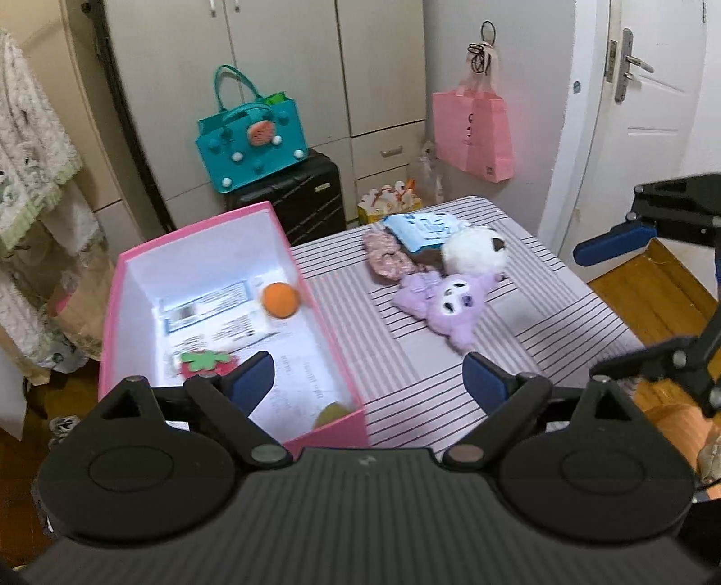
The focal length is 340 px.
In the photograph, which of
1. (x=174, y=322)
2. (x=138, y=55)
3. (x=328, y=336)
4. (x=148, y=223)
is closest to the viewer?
(x=328, y=336)

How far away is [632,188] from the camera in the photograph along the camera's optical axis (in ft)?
3.023

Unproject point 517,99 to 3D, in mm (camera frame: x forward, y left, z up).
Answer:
(801, -438, 514)

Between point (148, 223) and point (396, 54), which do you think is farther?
point (148, 223)

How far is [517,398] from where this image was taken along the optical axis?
8.4cm

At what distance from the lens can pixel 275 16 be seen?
2.532 ft

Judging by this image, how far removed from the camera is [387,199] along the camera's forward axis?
136.6 centimetres

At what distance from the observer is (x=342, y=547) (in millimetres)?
37

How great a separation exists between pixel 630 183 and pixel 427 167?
2.650 ft

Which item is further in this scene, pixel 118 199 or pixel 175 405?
pixel 118 199

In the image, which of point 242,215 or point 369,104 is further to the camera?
point 369,104

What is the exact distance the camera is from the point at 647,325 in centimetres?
104.1

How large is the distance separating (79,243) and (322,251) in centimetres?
101.0

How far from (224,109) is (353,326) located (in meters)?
0.864

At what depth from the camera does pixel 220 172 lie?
0.852m

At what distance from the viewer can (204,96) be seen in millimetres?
837

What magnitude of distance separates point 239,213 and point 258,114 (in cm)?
57.6

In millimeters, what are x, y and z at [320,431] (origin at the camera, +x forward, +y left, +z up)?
(195, 27, -95)

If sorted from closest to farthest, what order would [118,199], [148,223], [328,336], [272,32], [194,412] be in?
[194,412]
[328,336]
[272,32]
[118,199]
[148,223]

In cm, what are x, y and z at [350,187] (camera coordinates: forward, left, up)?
(132.3, 5.7, 36.4)

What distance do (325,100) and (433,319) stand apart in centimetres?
96.5

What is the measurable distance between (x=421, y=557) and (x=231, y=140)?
951 millimetres

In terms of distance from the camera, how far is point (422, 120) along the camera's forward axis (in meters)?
1.263
